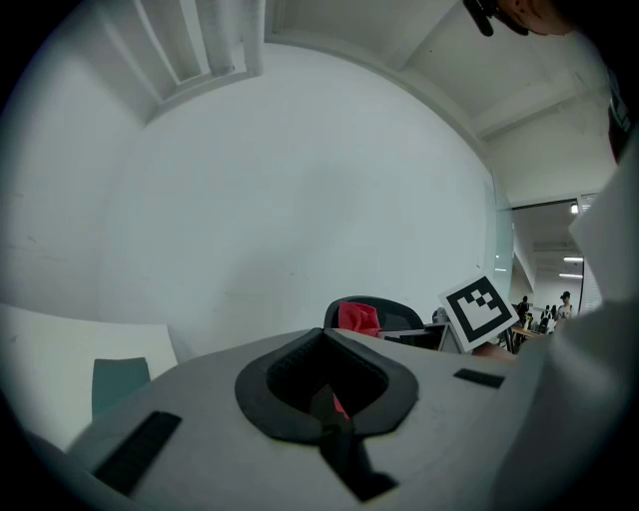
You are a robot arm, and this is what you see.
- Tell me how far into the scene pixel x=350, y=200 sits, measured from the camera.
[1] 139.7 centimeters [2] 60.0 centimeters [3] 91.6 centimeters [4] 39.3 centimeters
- [2] 60.0 centimeters
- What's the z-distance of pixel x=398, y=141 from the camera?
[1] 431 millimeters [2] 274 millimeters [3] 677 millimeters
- [3] 677 millimeters
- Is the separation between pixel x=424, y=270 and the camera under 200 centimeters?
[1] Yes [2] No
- [1] Yes
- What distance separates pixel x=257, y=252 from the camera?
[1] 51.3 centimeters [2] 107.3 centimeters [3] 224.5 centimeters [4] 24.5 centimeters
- [1] 51.3 centimeters
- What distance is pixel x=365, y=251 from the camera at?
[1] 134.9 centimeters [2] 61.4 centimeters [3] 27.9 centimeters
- [2] 61.4 centimeters
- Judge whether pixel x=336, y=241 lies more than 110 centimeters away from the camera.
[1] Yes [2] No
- [2] No
